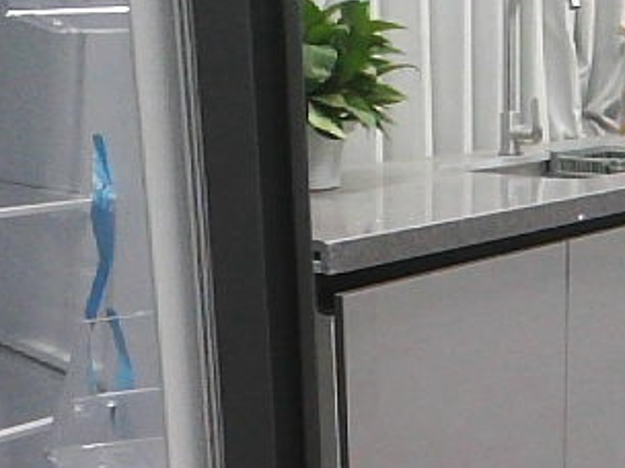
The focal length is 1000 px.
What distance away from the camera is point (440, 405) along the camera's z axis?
1045 mm

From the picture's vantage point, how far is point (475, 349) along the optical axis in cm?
108.0

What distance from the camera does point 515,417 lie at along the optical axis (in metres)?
1.144

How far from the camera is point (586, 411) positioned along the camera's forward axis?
126.2cm

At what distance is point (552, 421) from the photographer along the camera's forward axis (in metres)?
1.204

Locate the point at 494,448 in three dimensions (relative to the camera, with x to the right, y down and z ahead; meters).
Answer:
(0.206, 0.244, 1.119)

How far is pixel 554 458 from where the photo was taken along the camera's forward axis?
121.6 centimetres

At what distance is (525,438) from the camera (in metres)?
1.166

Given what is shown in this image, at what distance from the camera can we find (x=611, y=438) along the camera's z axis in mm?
1314

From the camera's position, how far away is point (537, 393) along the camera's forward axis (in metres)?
1.175
